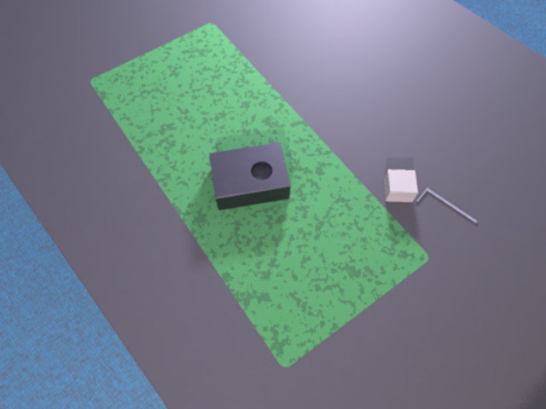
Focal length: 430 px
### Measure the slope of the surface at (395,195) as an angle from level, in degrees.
88°

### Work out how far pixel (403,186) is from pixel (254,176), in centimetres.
19.7 cm

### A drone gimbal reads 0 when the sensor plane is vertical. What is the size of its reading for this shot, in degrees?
63°

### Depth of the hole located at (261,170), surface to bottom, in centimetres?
1.0 cm

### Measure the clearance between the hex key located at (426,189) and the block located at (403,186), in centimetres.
0.4 cm

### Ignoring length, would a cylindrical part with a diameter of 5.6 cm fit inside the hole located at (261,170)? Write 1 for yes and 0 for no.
0

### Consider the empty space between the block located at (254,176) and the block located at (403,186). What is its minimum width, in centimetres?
13.1 cm

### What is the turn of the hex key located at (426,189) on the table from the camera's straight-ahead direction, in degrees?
48°

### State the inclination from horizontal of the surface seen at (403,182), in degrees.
0°

